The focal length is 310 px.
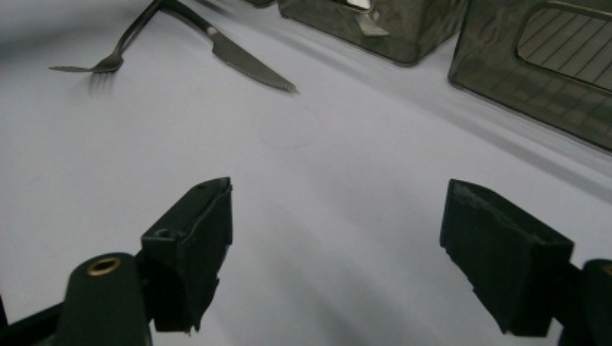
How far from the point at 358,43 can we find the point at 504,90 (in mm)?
110

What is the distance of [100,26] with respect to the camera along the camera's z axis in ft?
1.088

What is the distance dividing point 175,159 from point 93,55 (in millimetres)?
185

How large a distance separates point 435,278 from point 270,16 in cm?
27.0

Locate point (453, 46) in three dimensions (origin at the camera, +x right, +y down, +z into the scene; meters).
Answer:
(0.111, -0.094, 0.233)

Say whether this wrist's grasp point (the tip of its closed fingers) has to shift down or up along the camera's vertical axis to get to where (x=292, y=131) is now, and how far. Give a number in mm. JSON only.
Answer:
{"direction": "up", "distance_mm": 32}

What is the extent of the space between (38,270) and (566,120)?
289 millimetres

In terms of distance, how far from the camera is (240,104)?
0.221m

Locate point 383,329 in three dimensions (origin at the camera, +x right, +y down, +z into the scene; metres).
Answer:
(0.030, 0.062, 0.123)

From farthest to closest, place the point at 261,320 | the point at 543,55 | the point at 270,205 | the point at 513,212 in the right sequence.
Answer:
the point at 543,55, the point at 270,205, the point at 261,320, the point at 513,212

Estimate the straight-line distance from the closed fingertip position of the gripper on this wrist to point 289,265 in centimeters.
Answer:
5.1

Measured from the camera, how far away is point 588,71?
199 mm

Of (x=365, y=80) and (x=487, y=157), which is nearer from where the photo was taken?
(x=487, y=157)

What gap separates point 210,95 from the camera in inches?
9.14

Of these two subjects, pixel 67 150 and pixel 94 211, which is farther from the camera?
pixel 67 150

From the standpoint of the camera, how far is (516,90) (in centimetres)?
17.9

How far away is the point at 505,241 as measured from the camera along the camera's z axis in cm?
7.0

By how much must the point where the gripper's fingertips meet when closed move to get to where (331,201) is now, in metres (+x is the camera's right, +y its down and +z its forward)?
(0.004, 0.008, 0.050)

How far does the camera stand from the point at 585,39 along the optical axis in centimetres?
22.0

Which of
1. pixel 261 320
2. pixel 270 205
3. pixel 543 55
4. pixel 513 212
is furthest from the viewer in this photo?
pixel 543 55

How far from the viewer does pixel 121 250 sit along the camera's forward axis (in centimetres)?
16.0

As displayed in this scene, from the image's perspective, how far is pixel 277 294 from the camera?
0.448ft

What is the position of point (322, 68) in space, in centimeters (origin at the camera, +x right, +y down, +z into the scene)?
(1.3, -7.8, 23.5)

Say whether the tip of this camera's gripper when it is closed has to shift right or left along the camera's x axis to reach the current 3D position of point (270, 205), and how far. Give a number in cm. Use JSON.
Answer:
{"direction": "left", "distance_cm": 2.7}

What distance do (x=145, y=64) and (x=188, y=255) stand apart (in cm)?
26.2

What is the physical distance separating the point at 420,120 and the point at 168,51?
0.227m
